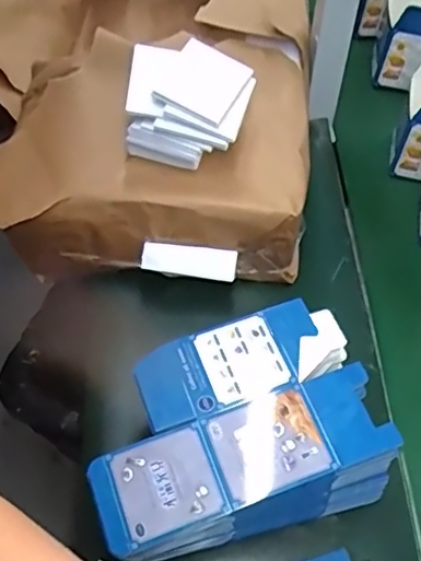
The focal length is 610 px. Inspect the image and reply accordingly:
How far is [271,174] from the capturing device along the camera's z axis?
2.160ft

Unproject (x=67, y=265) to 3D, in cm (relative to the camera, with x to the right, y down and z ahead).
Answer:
(-15.9, -1.6, 69.6)

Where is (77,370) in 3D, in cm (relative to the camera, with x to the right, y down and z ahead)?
(-17.6, 11.9, 81.3)

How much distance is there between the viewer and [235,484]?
45.9cm

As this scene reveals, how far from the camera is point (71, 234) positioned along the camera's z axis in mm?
665

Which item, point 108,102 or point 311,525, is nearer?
point 311,525

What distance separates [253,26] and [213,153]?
182 mm

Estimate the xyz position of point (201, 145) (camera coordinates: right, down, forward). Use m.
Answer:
(-0.008, -0.134, 0.633)

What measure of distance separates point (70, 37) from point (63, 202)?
1.293ft

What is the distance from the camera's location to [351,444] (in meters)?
0.47

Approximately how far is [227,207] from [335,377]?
8.16 inches

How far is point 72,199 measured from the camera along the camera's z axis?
25.20 inches

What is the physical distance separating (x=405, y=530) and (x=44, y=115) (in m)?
0.58

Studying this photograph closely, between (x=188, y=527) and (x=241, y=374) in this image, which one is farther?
(x=241, y=374)

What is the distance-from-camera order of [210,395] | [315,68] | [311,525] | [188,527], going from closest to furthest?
1. [188,527]
2. [210,395]
3. [311,525]
4. [315,68]

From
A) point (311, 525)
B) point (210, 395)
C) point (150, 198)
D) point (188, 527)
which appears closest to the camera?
point (188, 527)

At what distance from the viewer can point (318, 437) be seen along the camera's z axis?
479 mm

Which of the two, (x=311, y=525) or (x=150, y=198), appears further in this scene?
(x=150, y=198)

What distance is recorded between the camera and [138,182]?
0.66 meters

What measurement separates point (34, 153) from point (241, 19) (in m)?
0.29

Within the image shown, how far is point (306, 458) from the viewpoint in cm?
46.9

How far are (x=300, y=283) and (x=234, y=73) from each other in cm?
23.5

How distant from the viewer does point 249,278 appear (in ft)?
2.30
